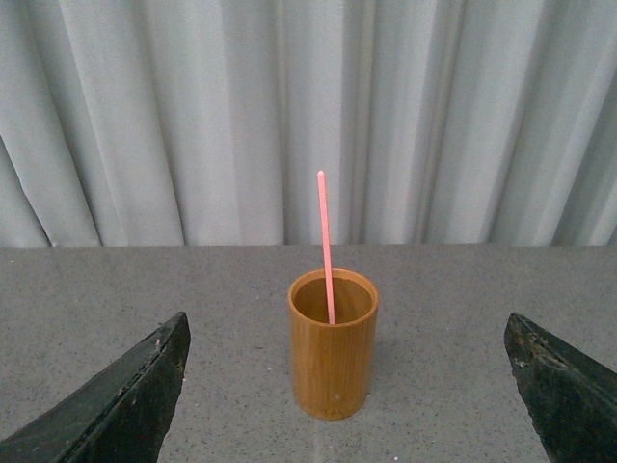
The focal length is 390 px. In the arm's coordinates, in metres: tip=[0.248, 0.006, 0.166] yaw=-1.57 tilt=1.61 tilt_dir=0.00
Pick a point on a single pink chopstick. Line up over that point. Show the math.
Single pink chopstick: at (325, 246)
Spot straight below the gripper: below the picture
Error right in the picture ≈ 0.004 m
Error up in the picture ≈ 0.251 m
Picture right, in the arm's axes = (cos(yaw), sin(yaw)) = (cos(-1.57), sin(-1.57)) = (0.001, -1.000)
Picture up, in the arm's axes = (-sin(yaw), cos(yaw)) = (1.000, 0.001)
Move = error right × picture right + error up × picture up = 0.004 × (0.001, -1.000) + 0.251 × (1.000, 0.001) = (0.251, -0.004) m
Target = tip + move = (0.248, 0.006) + (0.251, -0.004) = (0.499, 0.002) m
Length of the move = √(0.251² + (-0.004)²) = 0.251 m
Lined up before moving (within 0.02 m)? 0.251 ≥ 0.02, so no
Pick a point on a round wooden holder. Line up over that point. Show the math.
Round wooden holder: at (334, 362)
Spot straight below the gripper: below the picture
Error right in the picture ≈ 0.009 m
Error up in the picture ≈ 0.172 m
Picture right, in the arm's axes = (cos(yaw), sin(yaw)) = (cos(-1.57), sin(-1.57)) = (0.001, -1.000)
Picture up, in the arm's axes = (-sin(yaw), cos(yaw)) = (1.000, 0.001)
Move = error right × picture right + error up × picture up = 0.009 × (0.001, -1.000) + 0.172 × (1.000, 0.001) = (0.172, -0.009) m
Target = tip + move = (0.248, 0.006) + (0.172, -0.009) = (0.420, -0.003) m
Length of the move = √(0.172² + (-0.009)²) = 0.172 m
Lined up before moving (within 0.02 m)? 0.172 ≥ 0.02, so no
